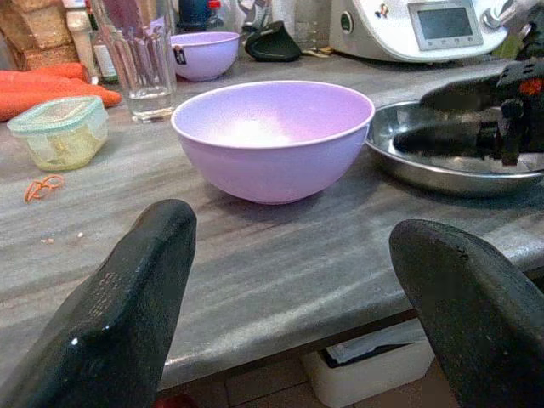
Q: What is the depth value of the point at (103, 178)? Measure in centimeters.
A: About 30.2 cm.
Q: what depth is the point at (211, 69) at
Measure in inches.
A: The depth is 22.2 in.
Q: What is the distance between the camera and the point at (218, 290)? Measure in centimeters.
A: About 18.6 cm from the camera.
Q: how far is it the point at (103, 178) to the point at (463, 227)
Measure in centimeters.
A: I'd say 28.8 cm.
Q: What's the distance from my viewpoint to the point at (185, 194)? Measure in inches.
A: Depth: 10.7 in.
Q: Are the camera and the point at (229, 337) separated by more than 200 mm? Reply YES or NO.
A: NO.
